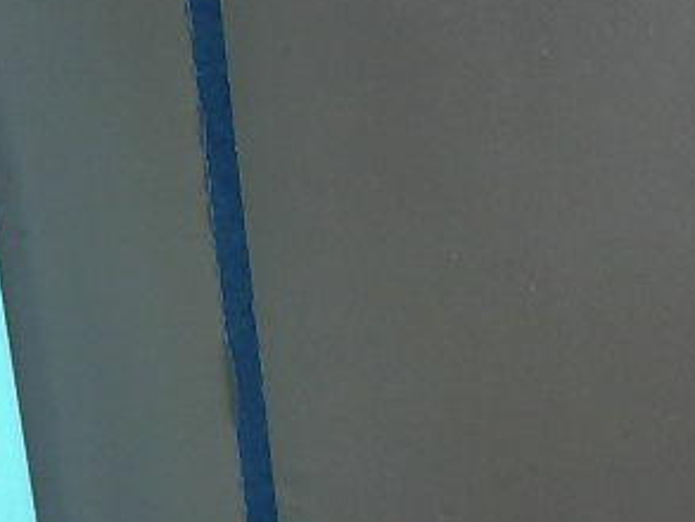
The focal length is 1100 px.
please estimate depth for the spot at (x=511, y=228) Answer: 0.34 m
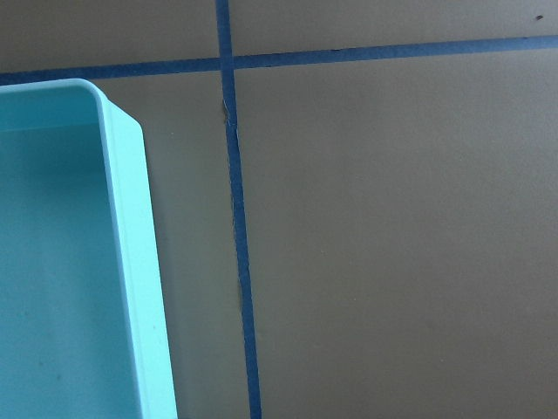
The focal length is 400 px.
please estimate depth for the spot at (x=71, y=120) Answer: 0.31 m
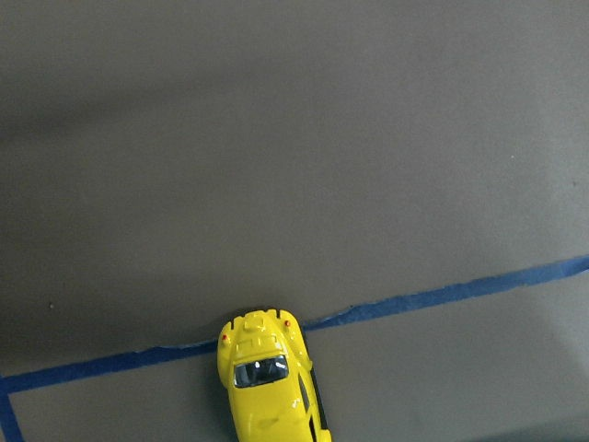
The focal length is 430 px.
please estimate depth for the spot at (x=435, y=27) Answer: 0.21 m
